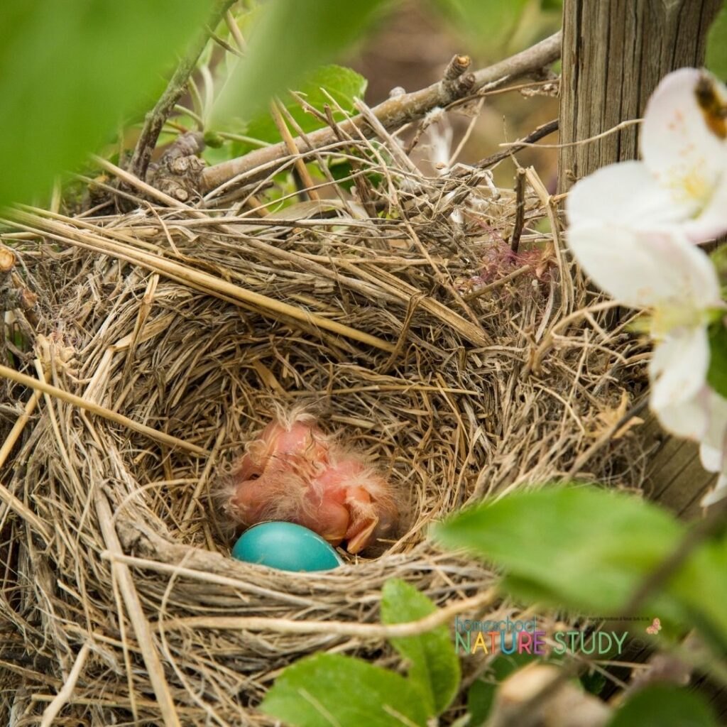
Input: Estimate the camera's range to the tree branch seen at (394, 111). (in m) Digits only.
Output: 0.371
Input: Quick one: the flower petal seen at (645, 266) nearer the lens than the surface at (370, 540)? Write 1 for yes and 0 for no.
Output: 1
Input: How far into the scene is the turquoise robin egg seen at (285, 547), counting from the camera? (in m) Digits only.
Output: 0.324
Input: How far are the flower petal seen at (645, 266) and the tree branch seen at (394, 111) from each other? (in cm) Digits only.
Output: 18.2
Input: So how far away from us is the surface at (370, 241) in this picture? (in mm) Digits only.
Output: 351
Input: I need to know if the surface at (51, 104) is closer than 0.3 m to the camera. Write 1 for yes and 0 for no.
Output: 1
